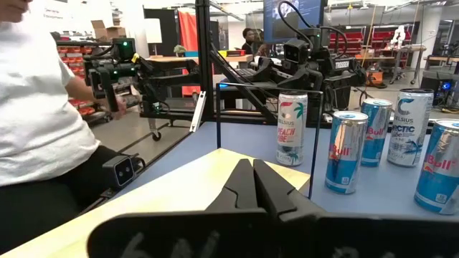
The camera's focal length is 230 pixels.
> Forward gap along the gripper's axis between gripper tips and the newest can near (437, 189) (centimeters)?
Estimated 19.4 centimeters.
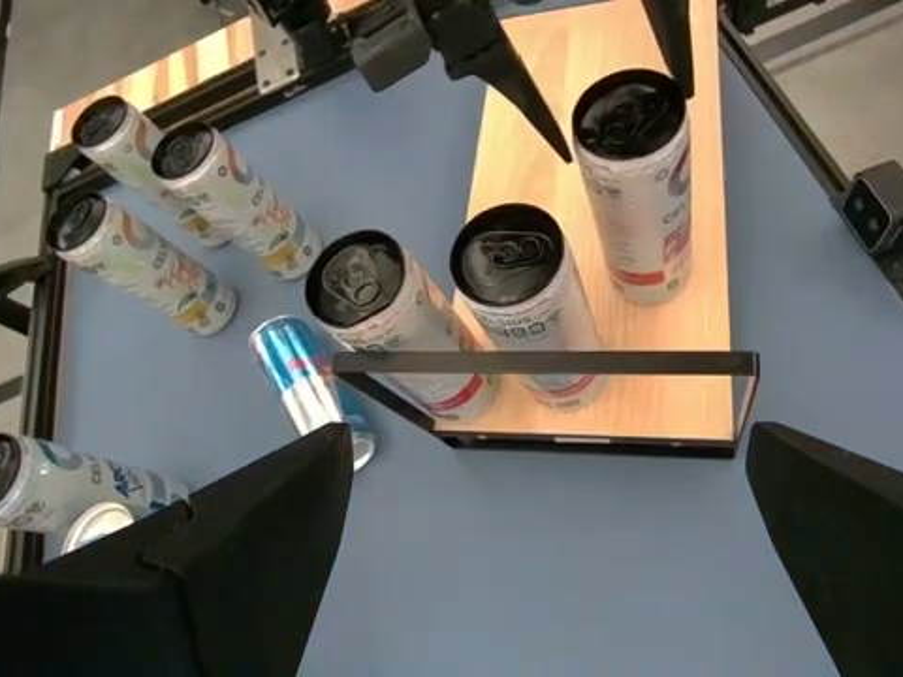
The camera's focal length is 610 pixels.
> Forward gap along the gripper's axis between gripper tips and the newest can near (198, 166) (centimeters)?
Estimated 35.6 centimeters.
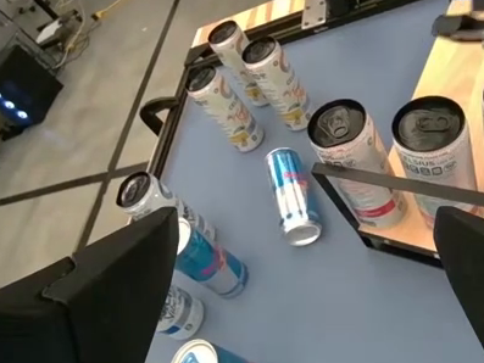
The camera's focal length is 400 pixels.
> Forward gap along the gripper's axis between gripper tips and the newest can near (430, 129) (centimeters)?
Estimated 19.2 centimeters.
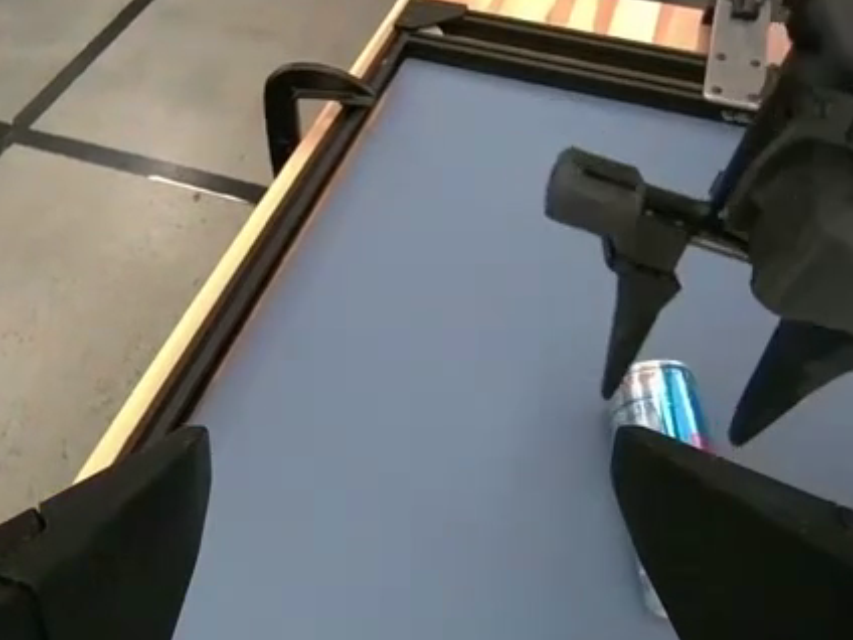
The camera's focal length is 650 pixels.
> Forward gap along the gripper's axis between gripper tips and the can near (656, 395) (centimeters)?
Estimated 24.7 centimeters.
